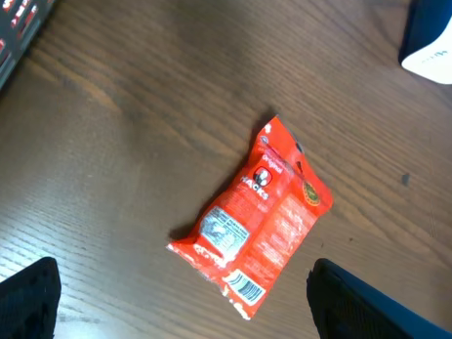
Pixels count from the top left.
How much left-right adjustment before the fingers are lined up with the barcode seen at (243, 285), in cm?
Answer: 5.8 right
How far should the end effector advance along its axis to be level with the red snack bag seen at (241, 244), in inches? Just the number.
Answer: 6.2
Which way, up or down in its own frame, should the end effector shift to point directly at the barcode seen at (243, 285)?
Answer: down
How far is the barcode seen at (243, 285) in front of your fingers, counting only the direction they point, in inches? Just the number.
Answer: 5.7
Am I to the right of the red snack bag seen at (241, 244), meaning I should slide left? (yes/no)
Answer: No.
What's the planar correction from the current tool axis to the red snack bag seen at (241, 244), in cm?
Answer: 5.5 right, 12.1 down
